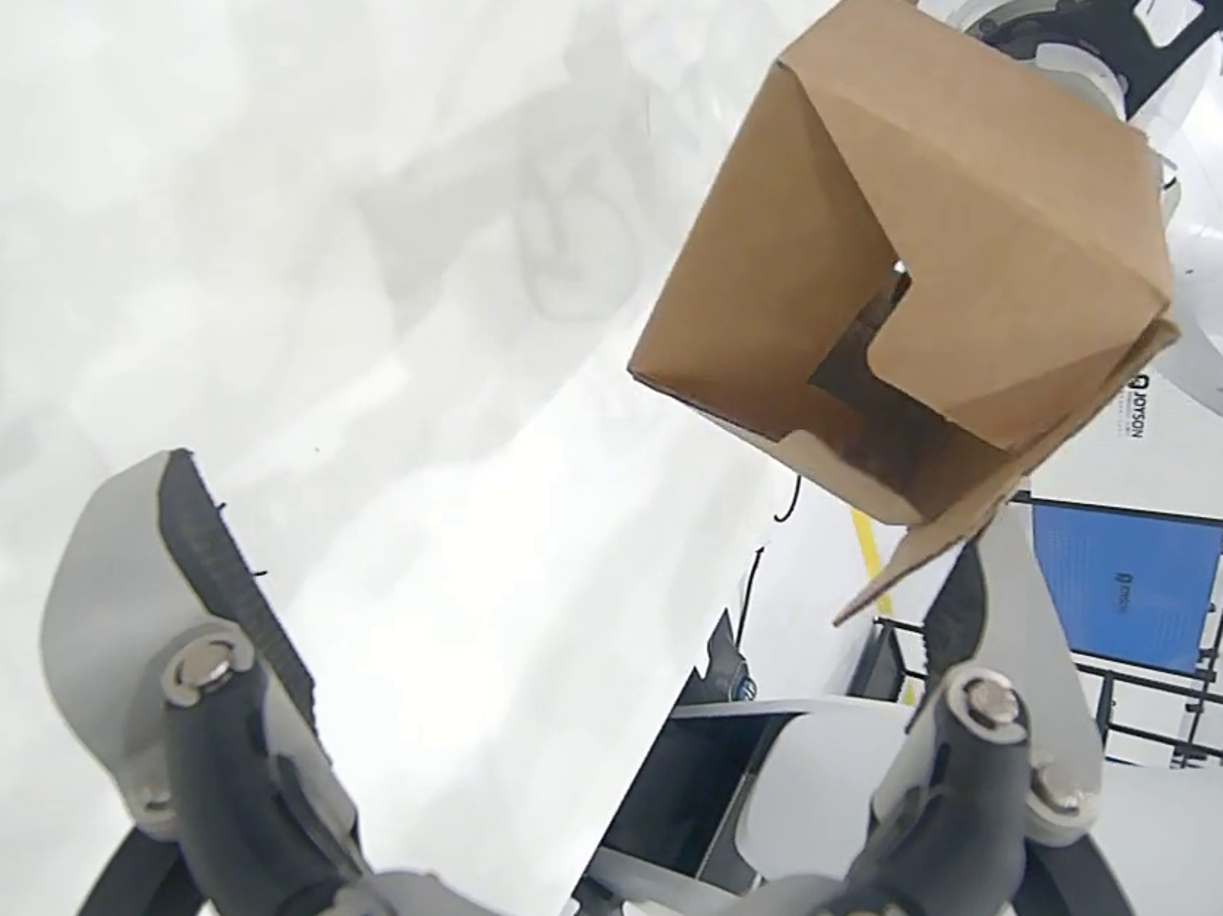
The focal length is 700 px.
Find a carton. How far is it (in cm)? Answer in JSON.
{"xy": [921, 273], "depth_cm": 12.7}
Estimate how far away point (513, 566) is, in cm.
31.4
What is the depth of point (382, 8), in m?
0.228
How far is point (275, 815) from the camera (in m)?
0.069
